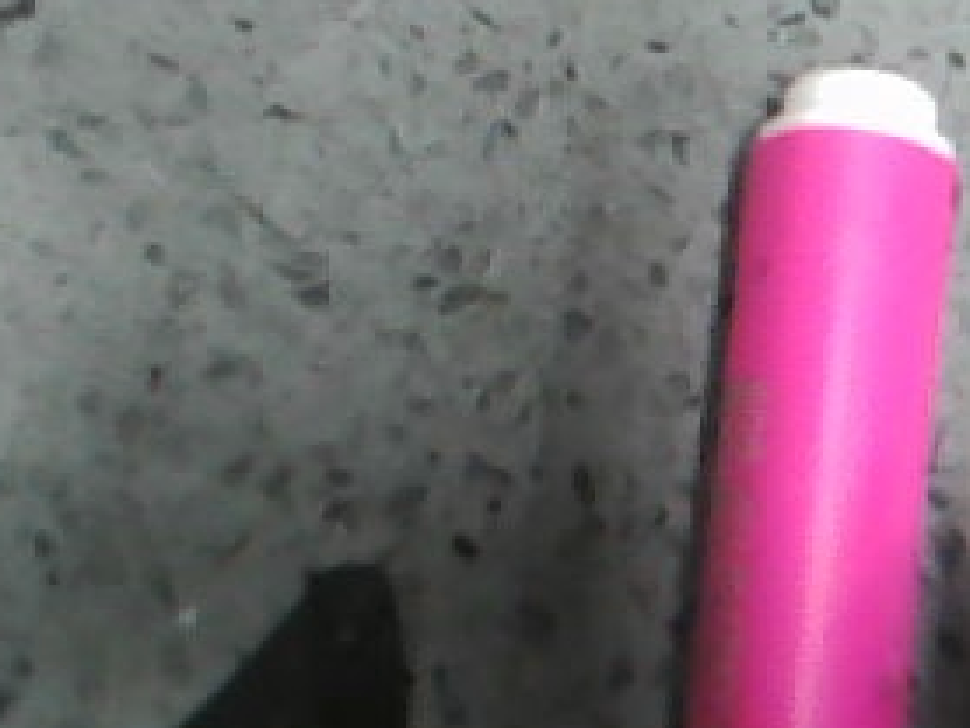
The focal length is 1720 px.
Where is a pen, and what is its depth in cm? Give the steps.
Pixel: (817, 628)
Opposite edges: (702, 587), (918, 609)
Size in the image = √((918 − 702)² + (609 − 587)²) = 217 px
Physical size ≈ 1.6 cm
Distance from the camera = focal length × physical size ÷ size in the image = 1720 × 1.6 ÷ 217 = 12.7 cm
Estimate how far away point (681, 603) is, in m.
0.135
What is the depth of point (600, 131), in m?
0.144
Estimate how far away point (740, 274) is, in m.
0.130
